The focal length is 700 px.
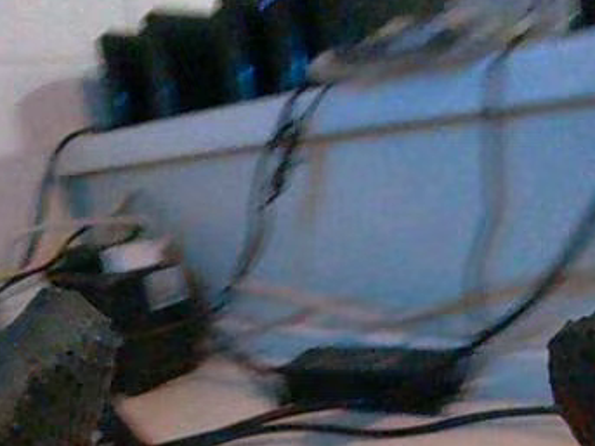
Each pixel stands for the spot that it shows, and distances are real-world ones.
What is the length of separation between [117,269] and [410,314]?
0.27 meters

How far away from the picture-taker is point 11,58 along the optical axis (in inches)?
30.12

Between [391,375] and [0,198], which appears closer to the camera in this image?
[391,375]

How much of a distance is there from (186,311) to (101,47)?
319mm

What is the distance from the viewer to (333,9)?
0.57m

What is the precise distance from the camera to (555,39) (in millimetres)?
417

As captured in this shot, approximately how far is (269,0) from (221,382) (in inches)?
13.22

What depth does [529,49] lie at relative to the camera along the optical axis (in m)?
0.42

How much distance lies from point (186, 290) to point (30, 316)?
1.848 feet

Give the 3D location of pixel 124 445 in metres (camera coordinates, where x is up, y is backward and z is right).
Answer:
(-0.153, -0.467, -0.120)

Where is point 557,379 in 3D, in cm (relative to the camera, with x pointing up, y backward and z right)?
(-2.3, -10.1, 3.8)

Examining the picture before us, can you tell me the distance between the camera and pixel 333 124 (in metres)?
0.52

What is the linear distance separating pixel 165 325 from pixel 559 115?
0.38 m

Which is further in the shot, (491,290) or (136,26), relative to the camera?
(136,26)

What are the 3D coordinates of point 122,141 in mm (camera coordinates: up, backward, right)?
(80, -701, -175)

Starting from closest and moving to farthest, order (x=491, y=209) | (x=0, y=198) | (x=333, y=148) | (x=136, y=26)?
(x=491, y=209)
(x=333, y=148)
(x=0, y=198)
(x=136, y=26)

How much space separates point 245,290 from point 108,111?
29.2 cm

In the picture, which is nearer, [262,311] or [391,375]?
[391,375]

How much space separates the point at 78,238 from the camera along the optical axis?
70.5cm

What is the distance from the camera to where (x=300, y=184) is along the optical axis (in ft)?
1.84

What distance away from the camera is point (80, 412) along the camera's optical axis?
8.3 centimetres

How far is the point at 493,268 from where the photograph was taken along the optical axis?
45.9cm

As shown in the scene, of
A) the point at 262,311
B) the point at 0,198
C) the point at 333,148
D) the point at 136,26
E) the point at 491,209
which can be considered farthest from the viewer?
the point at 136,26
